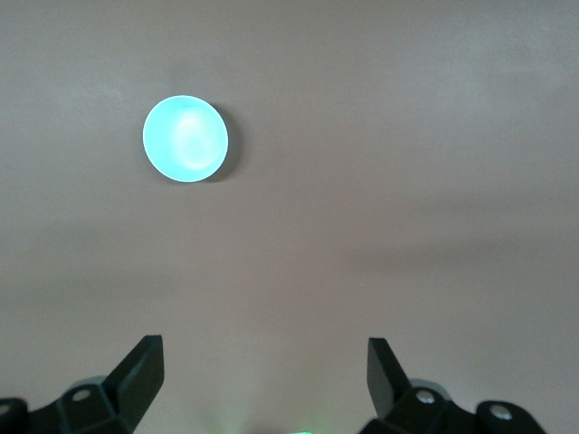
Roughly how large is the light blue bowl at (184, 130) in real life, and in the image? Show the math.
Real size: about 12.0 cm
Edges: (185, 96), (185, 181)
Apparent size = 181 - 96 = 85 px
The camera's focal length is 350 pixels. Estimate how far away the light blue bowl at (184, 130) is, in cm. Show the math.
Depth = focal length * real size / apparent size = 350 * 12.0 / 85 = 49.4 cm
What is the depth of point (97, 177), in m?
0.546
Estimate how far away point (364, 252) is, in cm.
57.3
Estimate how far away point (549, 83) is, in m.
0.511
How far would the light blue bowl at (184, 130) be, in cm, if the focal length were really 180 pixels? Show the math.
Depth = focal length * real size / apparent size = 180 * 12.0 / 85 = 25.4 cm
